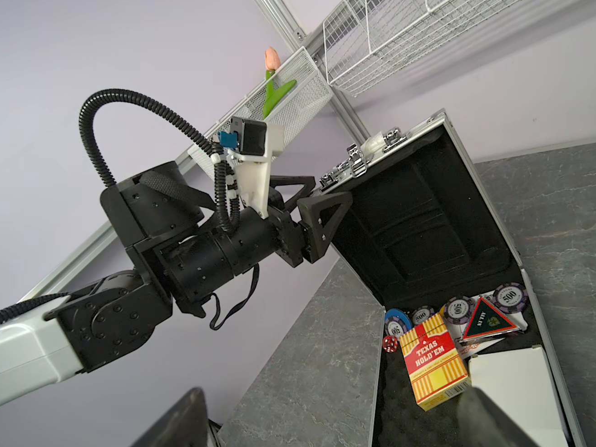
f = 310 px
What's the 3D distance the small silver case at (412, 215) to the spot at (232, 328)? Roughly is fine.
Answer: Best guess: 49 centimeters.
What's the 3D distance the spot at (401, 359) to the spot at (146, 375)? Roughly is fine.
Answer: Best guess: 50 centimeters.
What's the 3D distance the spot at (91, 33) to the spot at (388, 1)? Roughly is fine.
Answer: Best guess: 53 centimeters.
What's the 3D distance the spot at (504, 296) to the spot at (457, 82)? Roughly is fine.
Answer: Best guess: 41 centimeters.
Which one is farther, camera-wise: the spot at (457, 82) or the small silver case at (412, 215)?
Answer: The spot at (457, 82) lies farther out.
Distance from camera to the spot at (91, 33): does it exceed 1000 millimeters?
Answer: No
